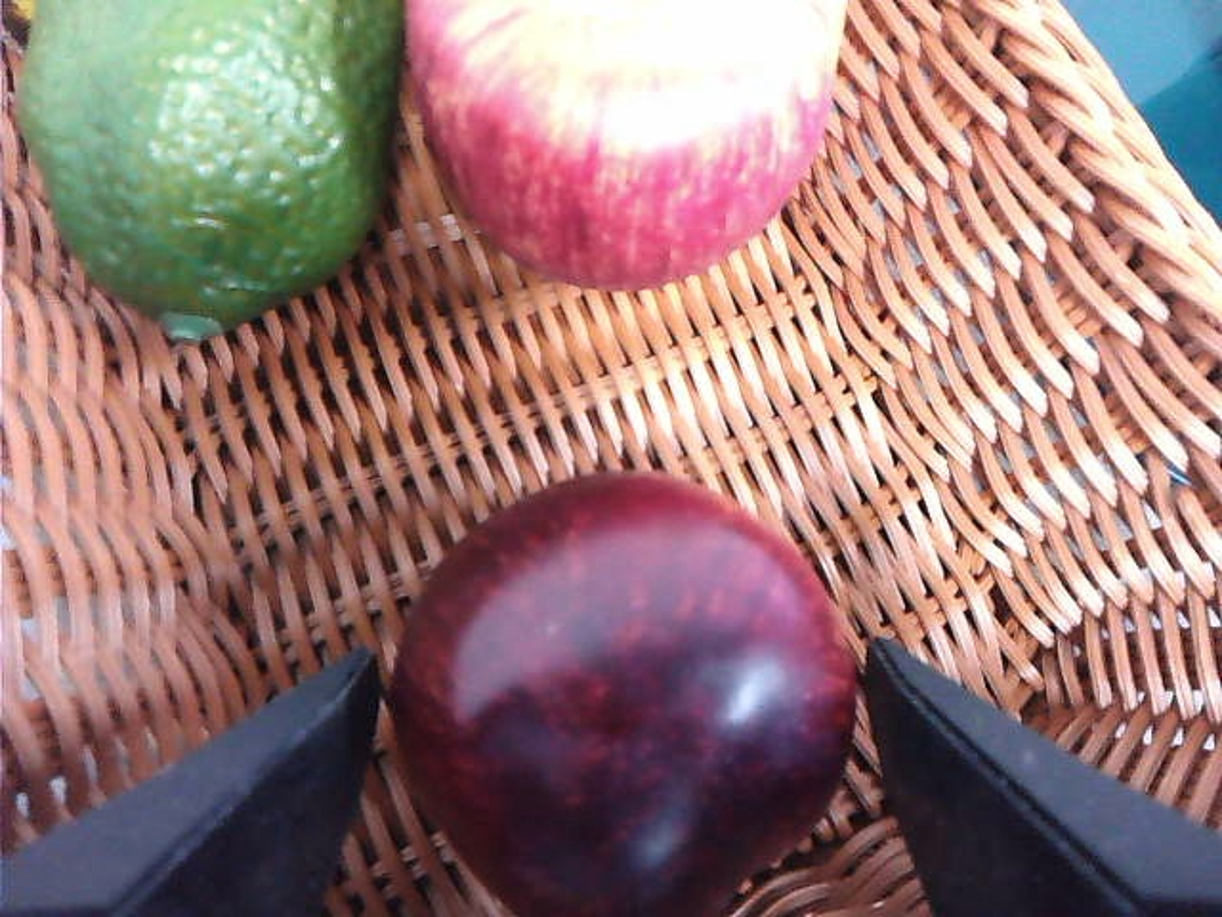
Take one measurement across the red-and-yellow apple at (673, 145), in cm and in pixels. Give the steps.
Physical size ≈ 5.8 cm
Opposite edges: (434, 145), (820, 145)
Size in the image = 820 − 434 = 386 px
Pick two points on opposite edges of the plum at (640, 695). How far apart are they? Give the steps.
Physical size ≈ 5.8 cm
Opposite edges: (390, 695), (854, 695)
Size in the image = 854 − 390 = 464 px
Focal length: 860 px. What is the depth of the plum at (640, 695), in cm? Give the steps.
Depth = focal length × physical size ÷ size in the image = 860 × 5.8 ÷ 464 = 10.8 cm
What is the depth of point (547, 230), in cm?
13.2
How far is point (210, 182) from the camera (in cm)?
12.8
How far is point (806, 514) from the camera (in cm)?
17.1
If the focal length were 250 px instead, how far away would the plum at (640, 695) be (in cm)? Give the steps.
Depth = focal length × physical size ÷ size in the image = 250 × 5.8 ÷ 464 = 3.1 cm
